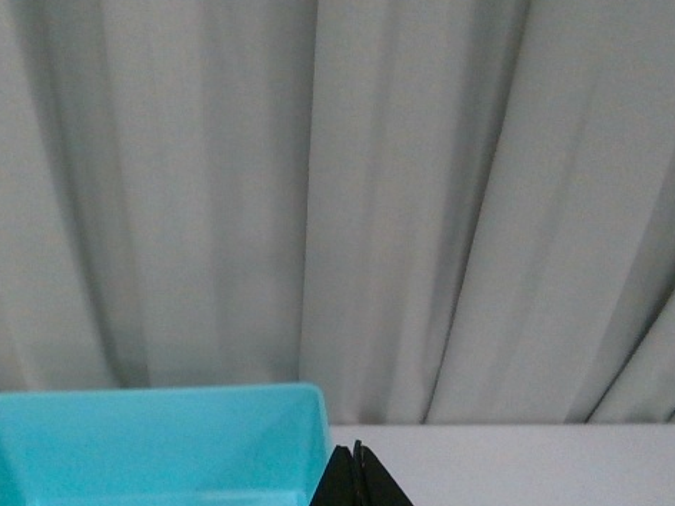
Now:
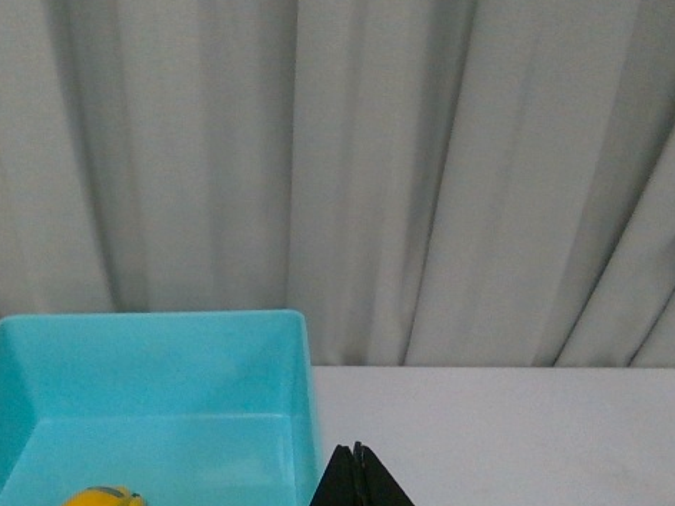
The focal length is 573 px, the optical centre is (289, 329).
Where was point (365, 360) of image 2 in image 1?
[383, 419]
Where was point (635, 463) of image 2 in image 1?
out of view
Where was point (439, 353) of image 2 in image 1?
[465, 410]
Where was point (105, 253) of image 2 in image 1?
[97, 314]
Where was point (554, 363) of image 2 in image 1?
[588, 419]
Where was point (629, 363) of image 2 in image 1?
[670, 418]
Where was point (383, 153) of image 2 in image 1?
[410, 206]
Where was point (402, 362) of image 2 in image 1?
[424, 420]
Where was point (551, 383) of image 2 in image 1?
[587, 443]
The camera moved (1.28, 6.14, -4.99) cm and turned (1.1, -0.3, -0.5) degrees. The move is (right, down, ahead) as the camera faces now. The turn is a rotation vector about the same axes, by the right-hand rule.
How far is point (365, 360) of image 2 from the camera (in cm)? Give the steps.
Same point in image 1: (383, 419)
Lens distortion: small
Without the rotation = (383, 419) rotated by (-1.1, 0.3, 0.5) degrees = (386, 431)
Shift in y = 431 - 360 = 71 px
Pixels from centre = 431 - 329 = 102 px
Depth = (focal length * move down - pixels from centre * move ahead) / shift = (573 * 6.14 - 102 * (-4.99)) / 71 = (3518.22 - (-508.98)) / 71 = 4027.2 / 71 = 56.7 cm
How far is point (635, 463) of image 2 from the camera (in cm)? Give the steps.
Same point in image 1: out of view, so can't triangulate
Depth by eye ~ 46.7 cm
